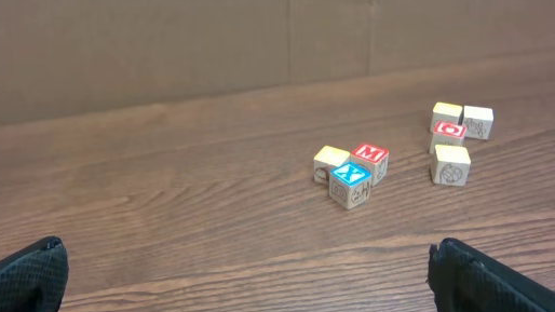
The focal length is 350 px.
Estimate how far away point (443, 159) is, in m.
0.35
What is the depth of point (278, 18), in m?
0.58
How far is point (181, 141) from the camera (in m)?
0.49
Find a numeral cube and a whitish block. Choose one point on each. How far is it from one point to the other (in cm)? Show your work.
Numeral cube: at (449, 132), depth ≈ 39.4 cm
Whitish block: at (369, 154), depth ≈ 37.3 cm
Gap across the image ≈ 10.2 cm
Depth gap = 39.4 - 37.3 = 2.1 cm
Total distance = √(gap across the image² + depth gap²) = √(10.2² + 2.1²) = 10.4 cm
